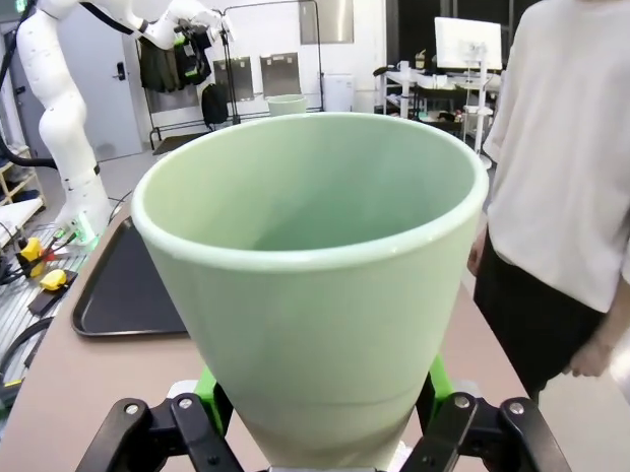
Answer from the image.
Prompt: Find the distance between pixel column 582, row 63 and the camera.
1. 23.9 centimetres
2. 40.6 centimetres
3. 14.1 centimetres
Response: 2.

Prompt: Which lies at the greater depth: pixel column 452, row 316 or pixel column 511, row 102?
1. pixel column 511, row 102
2. pixel column 452, row 316
Response: 1.

Prompt: What's nearer the camera in this picture, pixel column 232, row 329 or pixel column 298, row 16?
1. pixel column 298, row 16
2. pixel column 232, row 329
Response: 2.

